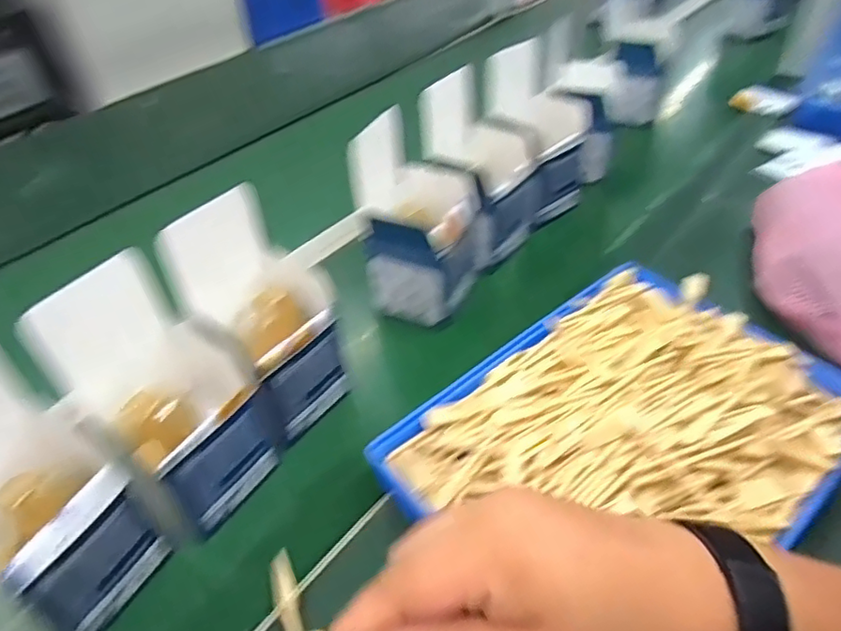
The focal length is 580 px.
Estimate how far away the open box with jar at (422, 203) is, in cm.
56.3
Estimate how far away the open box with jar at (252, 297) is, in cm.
46.4
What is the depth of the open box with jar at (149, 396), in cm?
40.8
